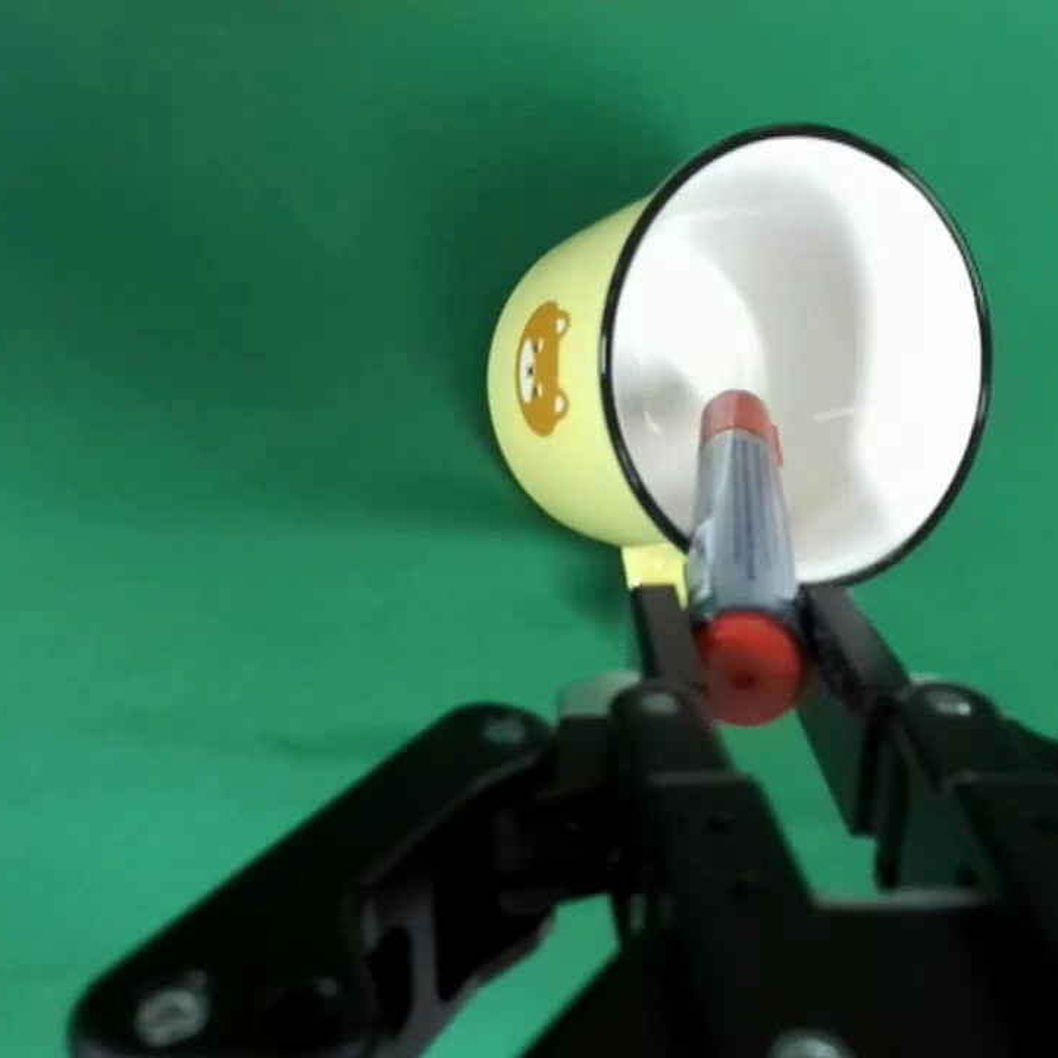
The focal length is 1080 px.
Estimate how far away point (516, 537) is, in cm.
29.0
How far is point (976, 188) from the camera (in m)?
0.343
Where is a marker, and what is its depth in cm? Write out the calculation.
Location: (741, 567)
Edges: (686, 565), (791, 551)
Span in the image = sqrt((791 - 686)^2 + (565 - 551)^2) = 106 px
Physical span: about 1.8 cm
Distance = focal length * physical span / span in the image = 1080 * 1.8 / 106 = 18.3 cm
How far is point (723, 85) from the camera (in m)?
0.303
